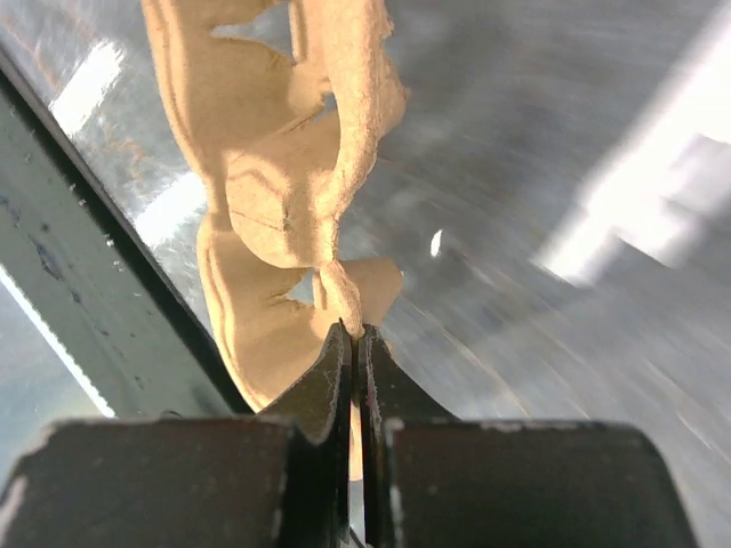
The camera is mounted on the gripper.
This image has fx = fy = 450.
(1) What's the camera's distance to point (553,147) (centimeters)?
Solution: About 20 cm.
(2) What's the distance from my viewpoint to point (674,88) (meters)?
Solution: It's about 0.17 m away.
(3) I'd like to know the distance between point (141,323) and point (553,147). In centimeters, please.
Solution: Roughly 29 cm.
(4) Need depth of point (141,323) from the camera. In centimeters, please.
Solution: About 32 cm.
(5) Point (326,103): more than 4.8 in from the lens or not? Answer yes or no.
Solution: Yes.
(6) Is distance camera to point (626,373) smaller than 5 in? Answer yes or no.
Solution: No.
